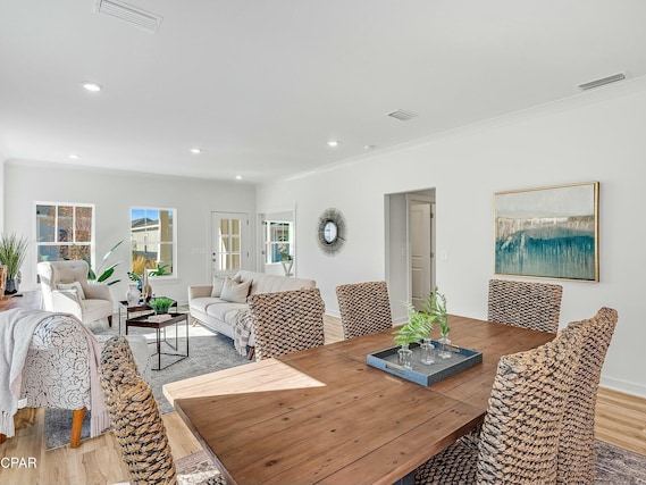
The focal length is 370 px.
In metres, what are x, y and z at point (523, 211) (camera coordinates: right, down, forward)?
(2.00, -0.30, 3.71)

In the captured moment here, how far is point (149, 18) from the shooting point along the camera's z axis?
2.08 meters

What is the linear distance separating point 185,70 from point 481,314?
3.72 m

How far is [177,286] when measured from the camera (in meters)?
7.14

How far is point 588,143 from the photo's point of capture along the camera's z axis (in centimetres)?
332

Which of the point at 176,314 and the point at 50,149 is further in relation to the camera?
the point at 50,149

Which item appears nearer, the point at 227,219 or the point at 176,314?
the point at 176,314

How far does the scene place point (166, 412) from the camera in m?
2.78

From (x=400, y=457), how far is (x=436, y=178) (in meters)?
4.05

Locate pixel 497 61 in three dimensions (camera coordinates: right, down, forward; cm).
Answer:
(124, -128, 265)

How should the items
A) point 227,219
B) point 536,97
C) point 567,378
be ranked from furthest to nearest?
point 227,219 > point 536,97 > point 567,378

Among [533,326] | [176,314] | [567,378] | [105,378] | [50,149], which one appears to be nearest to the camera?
[105,378]

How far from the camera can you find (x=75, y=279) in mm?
5319

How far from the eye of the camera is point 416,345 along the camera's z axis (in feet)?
6.38

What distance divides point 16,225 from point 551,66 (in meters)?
7.09

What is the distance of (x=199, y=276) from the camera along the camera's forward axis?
739 cm

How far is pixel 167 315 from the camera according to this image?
4026 millimetres

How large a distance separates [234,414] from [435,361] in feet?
3.03

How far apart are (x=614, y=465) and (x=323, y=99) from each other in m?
3.26

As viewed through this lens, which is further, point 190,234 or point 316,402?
point 190,234

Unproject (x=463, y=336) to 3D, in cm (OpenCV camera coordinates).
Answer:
(81, 54, 213)

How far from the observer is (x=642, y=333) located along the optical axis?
3.04 m

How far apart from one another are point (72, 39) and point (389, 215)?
4.10 meters
